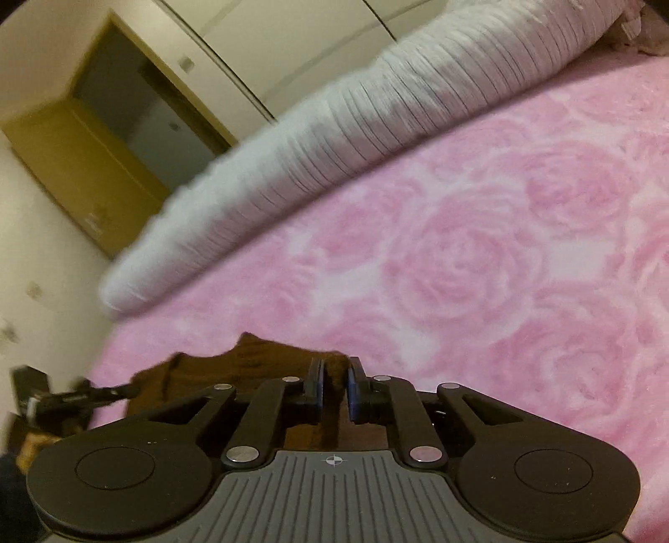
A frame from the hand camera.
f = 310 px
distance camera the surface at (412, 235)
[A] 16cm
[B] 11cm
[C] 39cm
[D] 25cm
D
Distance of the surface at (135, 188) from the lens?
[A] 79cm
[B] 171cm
B
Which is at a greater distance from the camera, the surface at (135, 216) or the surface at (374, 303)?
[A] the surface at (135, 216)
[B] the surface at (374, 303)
A
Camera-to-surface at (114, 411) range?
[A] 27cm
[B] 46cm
B
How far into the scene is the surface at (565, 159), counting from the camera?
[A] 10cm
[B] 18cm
B
